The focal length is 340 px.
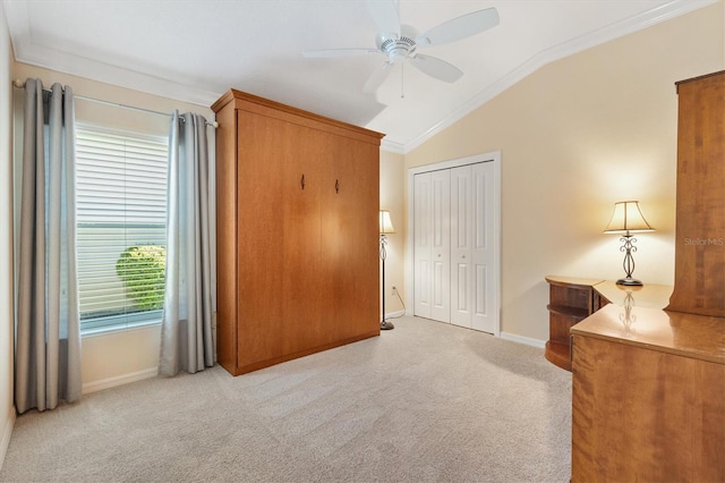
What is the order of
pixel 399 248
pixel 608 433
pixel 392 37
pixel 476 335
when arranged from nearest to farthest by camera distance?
pixel 608 433 < pixel 392 37 < pixel 476 335 < pixel 399 248

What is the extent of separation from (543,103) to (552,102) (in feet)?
0.29

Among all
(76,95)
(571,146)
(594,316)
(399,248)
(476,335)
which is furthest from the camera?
(399,248)

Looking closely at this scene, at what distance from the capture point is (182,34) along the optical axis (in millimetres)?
2482

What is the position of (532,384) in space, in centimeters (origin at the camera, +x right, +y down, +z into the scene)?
(136, 114, 268)

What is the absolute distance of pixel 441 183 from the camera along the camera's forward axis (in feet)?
14.8

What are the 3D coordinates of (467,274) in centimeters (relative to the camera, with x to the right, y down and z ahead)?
(133, 42, 426)

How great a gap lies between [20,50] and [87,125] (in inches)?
21.3

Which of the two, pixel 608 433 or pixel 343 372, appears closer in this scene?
pixel 608 433

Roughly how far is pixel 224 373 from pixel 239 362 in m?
0.19

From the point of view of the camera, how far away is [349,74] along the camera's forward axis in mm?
3307

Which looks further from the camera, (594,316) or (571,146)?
(571,146)

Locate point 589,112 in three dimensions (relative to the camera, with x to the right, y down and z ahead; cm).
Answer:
(220, -125, 326)

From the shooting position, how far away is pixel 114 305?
2715mm

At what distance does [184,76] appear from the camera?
2879mm

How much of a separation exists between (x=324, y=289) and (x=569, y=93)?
10.4ft

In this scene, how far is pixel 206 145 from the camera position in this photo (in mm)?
2992

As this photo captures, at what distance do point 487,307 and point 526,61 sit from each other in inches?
109

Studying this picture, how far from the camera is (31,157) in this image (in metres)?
2.21

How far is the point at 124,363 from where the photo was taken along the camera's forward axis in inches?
107

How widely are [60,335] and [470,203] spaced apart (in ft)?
13.5

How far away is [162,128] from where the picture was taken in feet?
9.41

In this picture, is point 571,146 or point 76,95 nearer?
point 76,95
